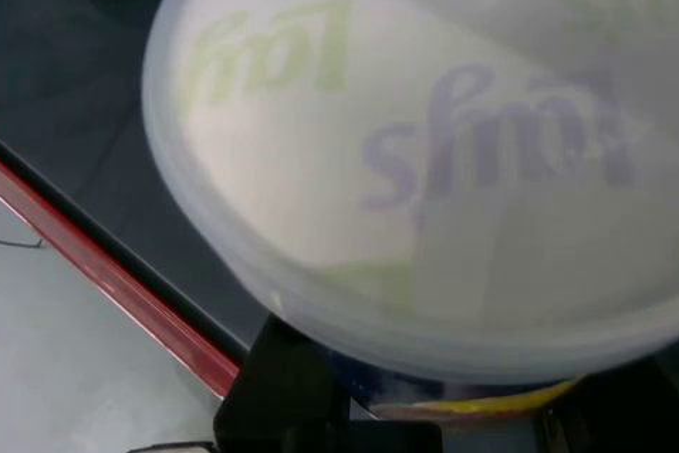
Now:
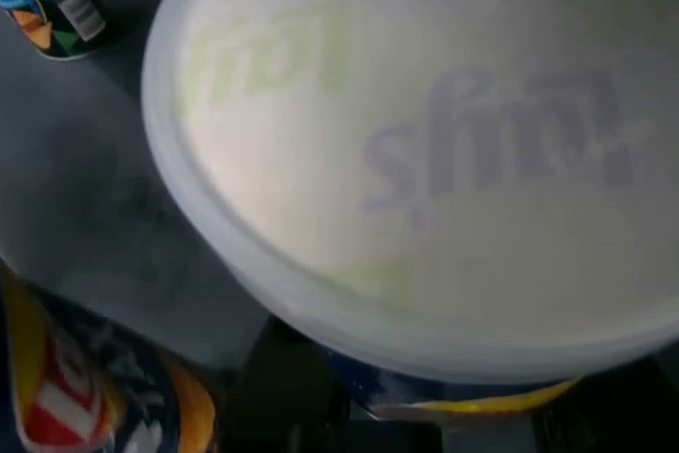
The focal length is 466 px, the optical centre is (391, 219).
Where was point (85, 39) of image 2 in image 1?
out of view
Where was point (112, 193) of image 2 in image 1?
[100, 80]
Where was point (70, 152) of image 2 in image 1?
[56, 51]
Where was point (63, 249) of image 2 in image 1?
[61, 124]
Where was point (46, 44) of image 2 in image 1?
out of view
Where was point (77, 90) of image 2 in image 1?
[55, 3]
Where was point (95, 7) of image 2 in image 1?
out of view
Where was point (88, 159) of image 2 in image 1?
[74, 56]
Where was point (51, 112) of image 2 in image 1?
[33, 22]
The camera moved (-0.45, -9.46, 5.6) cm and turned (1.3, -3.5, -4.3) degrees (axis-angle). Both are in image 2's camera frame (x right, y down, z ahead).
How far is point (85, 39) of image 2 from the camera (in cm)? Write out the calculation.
In image 1: out of view, so can't triangulate
Depth ≈ 36.1 cm
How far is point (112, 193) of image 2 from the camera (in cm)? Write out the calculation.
In image 1: (100, 80)
Lens distortion: small
With the camera's turn undone = (100, 80) rotated by (-1.3, 3.5, 4.3) degrees = (150, 77)
Disparity in y = 77 - 193 = -116 px
Pixels from centre = 77 - 219 = -142 px
Depth = (focal length · move down - pixels from centre · move ahead) / disparity = (466 · (-9.46) - (-142) · 5.6) / (-116) = (-4408.36 - (-795.2)) / (-116) = -3613.16 / (-116) = 31.1 cm
